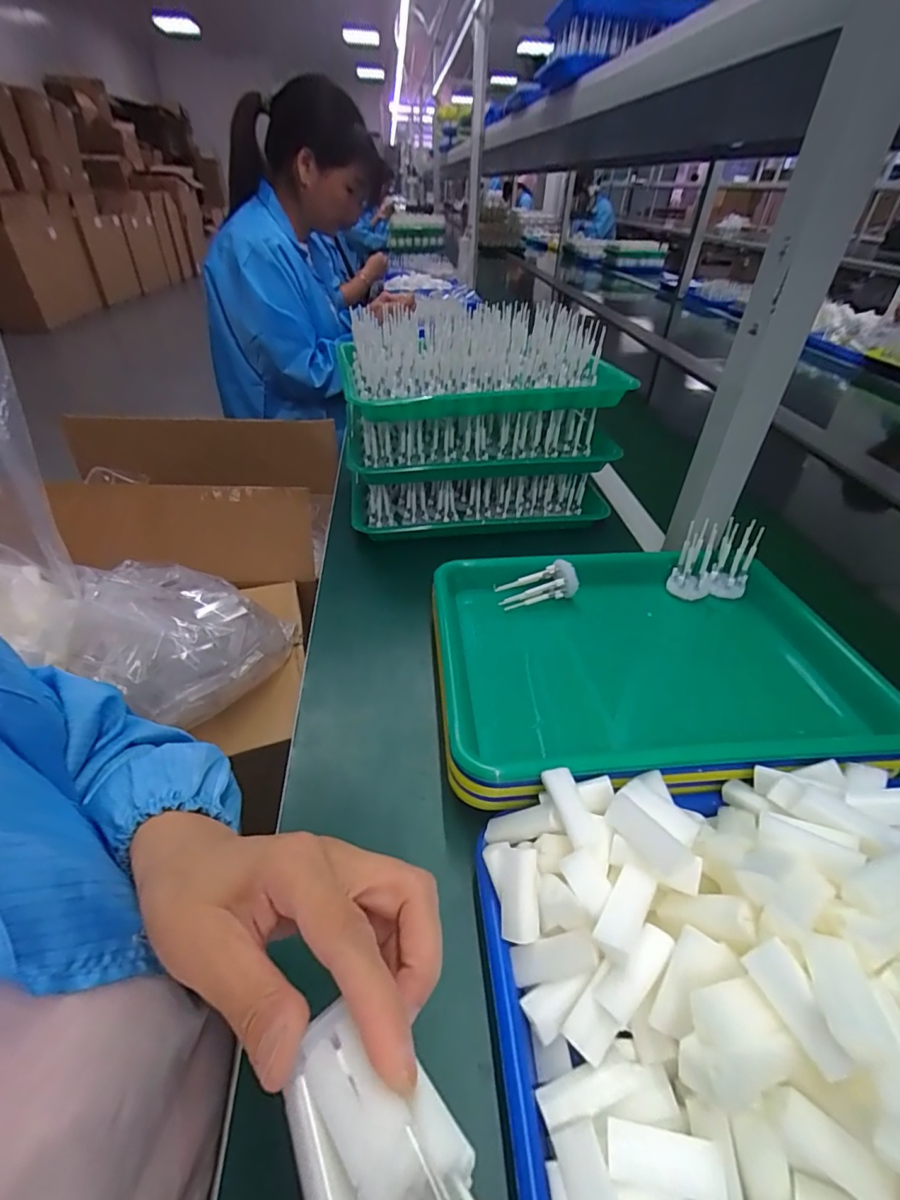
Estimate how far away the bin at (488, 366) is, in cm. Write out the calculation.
Edge pixels: (345, 398), (636, 381)
Physical span ≈ 35.0 cm
Apparent span = √((636 - 345)² + (398 - 381)²) = 291 px
Focal length ≈ 500 px
Distance from the camera = focal length · physical span / apparent span = 500 · 35.0 / 291 = 60.1 cm
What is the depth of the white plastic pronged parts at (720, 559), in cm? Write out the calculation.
Edge pixels: (667, 591), (764, 527)
Physical span ≈ 11.4 cm
Apparent span = √((764 - 667)² + (591 - 527)²) = 116 px
Distance from the camera = focal length · physical span / apparent span = 500 · 11.4 / 116 = 49.1 cm
